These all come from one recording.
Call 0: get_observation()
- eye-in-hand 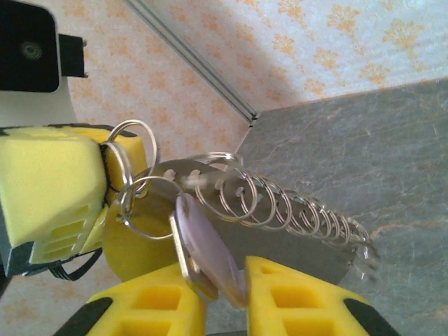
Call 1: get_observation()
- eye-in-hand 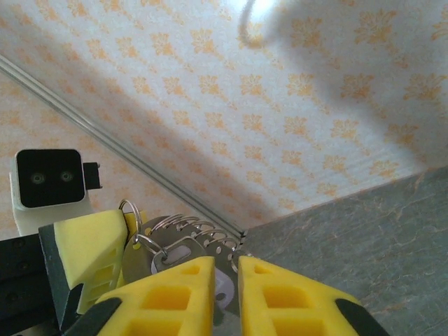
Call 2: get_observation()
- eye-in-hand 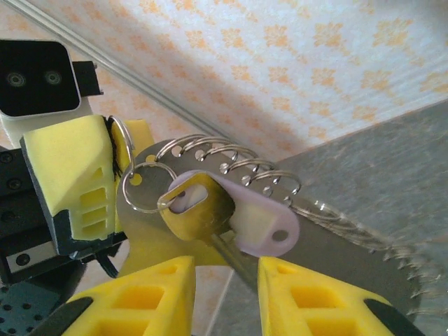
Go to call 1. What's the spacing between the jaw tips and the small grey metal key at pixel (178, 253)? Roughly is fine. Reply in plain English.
The distance from the fingertips to the small grey metal key at pixel (178, 253) is 46 millimetres.
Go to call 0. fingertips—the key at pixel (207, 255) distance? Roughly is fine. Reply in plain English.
From the end effector fingertips to the key at pixel (207, 255) it is 32 millimetres.
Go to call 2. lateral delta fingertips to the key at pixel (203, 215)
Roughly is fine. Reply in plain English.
The TCP must translate sideways to align with the key at pixel (203, 215), by 9 millimetres left.
